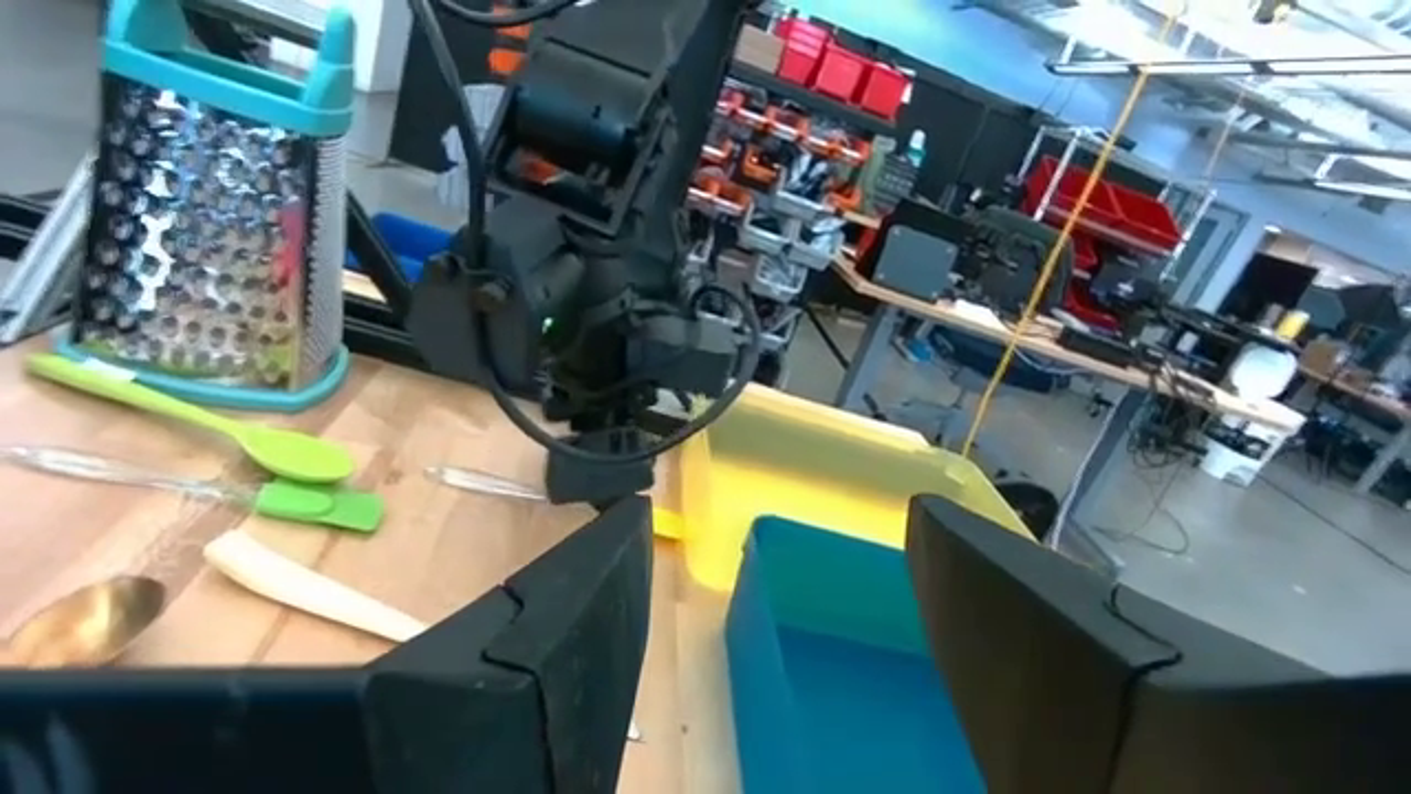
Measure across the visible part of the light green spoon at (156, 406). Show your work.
Real span ≈ 19.9 cm
Opposite edges: (27, 361), (349, 474)
Span in pixels = √((349 - 27)² + (474 - 361)²) = 341 px
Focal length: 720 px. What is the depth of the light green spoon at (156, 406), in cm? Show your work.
Distance = focal length · real span / span in pixels = 720 · 19.9 / 341 = 42.0 cm
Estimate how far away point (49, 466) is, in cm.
35.3
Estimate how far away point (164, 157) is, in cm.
40.2
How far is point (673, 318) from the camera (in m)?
0.410
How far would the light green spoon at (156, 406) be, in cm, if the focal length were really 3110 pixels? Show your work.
Distance = focal length · real span / span in pixels = 3110 · 19.9 / 341 = 181.5 cm
